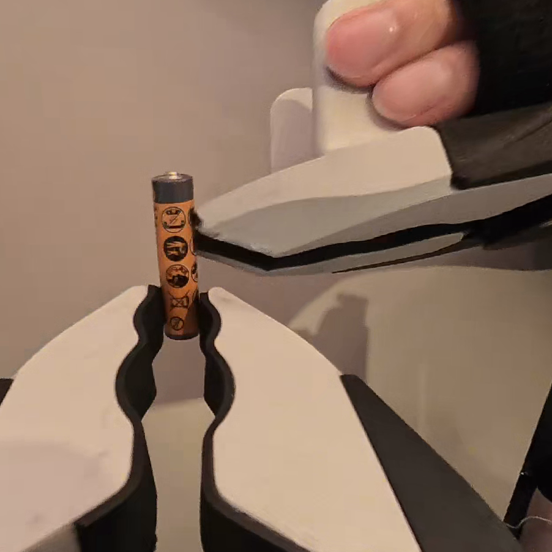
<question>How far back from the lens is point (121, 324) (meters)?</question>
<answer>Roughly 0.104m</answer>
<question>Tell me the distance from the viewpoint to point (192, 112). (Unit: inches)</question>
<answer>Roughly 15.1in</answer>
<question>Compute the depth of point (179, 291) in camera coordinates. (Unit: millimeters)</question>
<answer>Roughly 127mm</answer>
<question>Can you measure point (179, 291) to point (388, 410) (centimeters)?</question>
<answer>Roughly 6.2cm</answer>
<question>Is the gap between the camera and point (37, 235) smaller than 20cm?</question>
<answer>No</answer>
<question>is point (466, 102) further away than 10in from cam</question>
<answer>No</answer>
